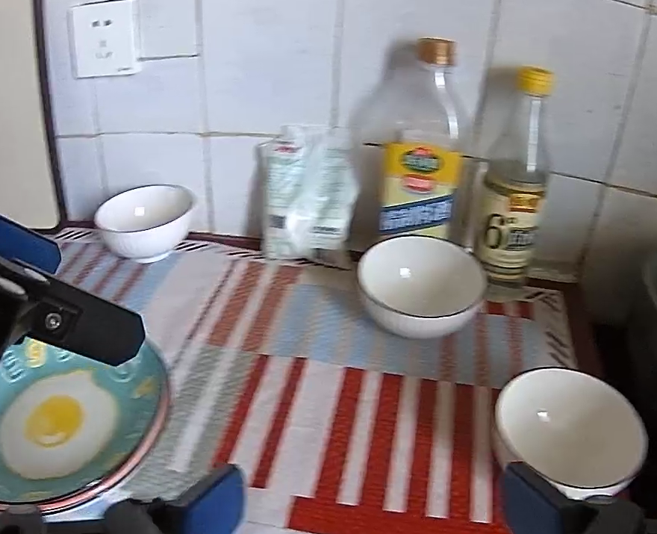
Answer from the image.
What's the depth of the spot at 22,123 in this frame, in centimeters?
About 61.8cm from the camera.
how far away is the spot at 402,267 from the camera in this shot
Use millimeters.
It's roughly 551mm from the lens.
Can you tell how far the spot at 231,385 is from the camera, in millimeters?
470mm.
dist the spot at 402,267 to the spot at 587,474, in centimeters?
27.4cm
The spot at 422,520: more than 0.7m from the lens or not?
No.
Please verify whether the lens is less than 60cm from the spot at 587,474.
Yes.
